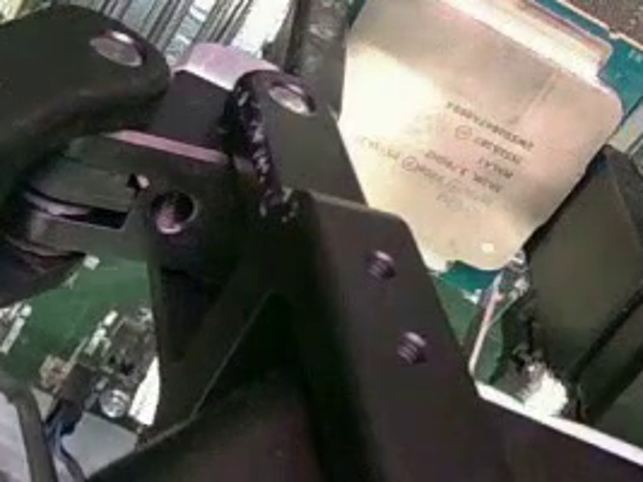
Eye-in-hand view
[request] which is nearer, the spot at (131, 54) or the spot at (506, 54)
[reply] The spot at (131, 54).
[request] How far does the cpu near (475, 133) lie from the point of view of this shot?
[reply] 14.2 cm.
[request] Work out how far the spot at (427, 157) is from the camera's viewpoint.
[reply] 14.6 cm.
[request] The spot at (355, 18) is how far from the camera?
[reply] 13.5 cm.
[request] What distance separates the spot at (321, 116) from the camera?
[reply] 11.3 cm.
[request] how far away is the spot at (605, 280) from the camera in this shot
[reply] 13.1 cm.
